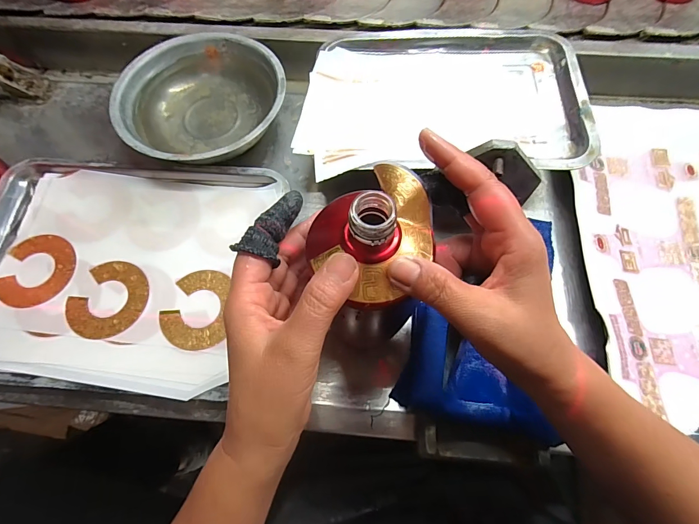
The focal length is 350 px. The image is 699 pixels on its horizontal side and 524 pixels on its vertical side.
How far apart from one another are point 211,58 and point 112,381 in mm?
416

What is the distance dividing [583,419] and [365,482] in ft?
0.964

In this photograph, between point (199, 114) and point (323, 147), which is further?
point (199, 114)

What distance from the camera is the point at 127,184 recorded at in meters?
0.421

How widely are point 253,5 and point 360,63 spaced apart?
20.9cm

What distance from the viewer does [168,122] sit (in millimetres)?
454

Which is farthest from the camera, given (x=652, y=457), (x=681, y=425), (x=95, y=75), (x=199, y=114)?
(x=95, y=75)

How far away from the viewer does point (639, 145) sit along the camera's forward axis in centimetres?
43.5

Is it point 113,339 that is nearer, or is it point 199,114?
point 113,339

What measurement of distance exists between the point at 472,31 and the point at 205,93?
0.354 m

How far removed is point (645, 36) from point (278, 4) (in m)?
0.515

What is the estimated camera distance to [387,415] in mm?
344

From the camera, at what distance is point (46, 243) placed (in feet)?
1.334

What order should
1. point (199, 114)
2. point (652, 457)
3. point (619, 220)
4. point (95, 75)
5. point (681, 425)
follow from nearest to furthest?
point (652, 457)
point (681, 425)
point (619, 220)
point (199, 114)
point (95, 75)

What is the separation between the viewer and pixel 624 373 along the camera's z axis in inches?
12.75

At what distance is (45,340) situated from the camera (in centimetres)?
35.8

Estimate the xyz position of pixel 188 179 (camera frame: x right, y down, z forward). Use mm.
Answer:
(-193, -99, 424)

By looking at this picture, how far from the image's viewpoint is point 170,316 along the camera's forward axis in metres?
0.369

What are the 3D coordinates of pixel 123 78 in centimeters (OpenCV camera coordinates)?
(-27.5, -22.4, 43.3)

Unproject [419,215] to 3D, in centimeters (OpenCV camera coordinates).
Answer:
(4.2, -2.8, 21.4)

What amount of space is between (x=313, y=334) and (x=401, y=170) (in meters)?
0.109

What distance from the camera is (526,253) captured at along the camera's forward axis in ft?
0.608

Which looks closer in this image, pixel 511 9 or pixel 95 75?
pixel 511 9
